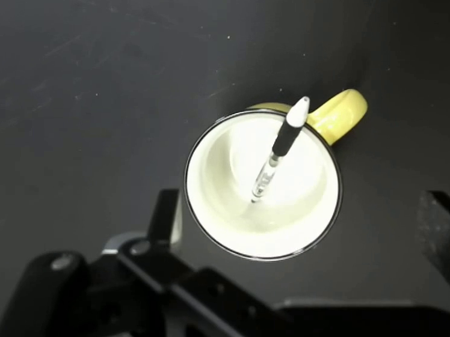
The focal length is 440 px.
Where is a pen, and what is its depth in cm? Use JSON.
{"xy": [296, 118], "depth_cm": 23.4}
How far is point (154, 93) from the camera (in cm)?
35.7
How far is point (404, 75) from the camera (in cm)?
31.8
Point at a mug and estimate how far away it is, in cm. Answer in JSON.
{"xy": [269, 229], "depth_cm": 29.7}
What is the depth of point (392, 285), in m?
0.357
